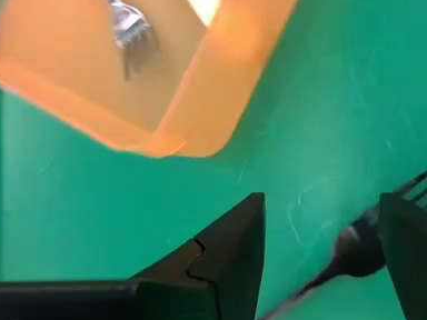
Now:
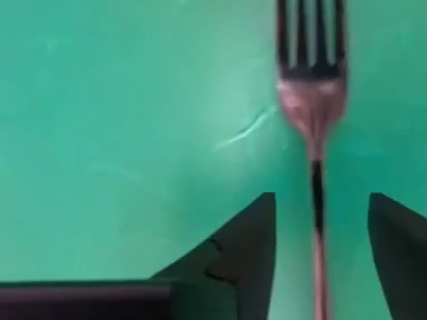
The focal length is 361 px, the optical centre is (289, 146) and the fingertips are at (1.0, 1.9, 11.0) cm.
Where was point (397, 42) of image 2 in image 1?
[385, 151]
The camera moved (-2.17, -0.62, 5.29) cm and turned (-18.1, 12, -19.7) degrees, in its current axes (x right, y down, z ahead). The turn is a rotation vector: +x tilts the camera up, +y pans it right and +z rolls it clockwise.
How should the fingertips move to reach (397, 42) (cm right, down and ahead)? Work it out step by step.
Same point in image 1: (385, 151)
Lens distortion: small
Corrected for the turn = (385, 151) rotated by (18.1, -12, 19.7) degrees = (322, 57)
Parallax in x = 322 - 397 = -75 px
Pixels from centre = 322 - 289 = 33 px
Depth = (focal length × move right - pixels from centre × move ahead) / parallax = (361 × (-2.17) - 33 × 5.29) / (-75) = (-783.37 - 174.57) / (-75) = -957.94 / (-75) = 12.8 cm
Right of the camera = (x - centre x) × depth / focal length = (397 - 289) × 12.8 / 361 = 3.8 cm
Down from the camera = (y - centre y) × depth / focal length = (42 - 146) × 12.8 / 361 = -3.7 cm
From the fingertips = (right, down, depth) - fingertips = (3.8, -3.7, 12.8) - (1.0, 1.9, 11.0) = (2.8, -5.6, 1.8) cm
Between the fingers? no
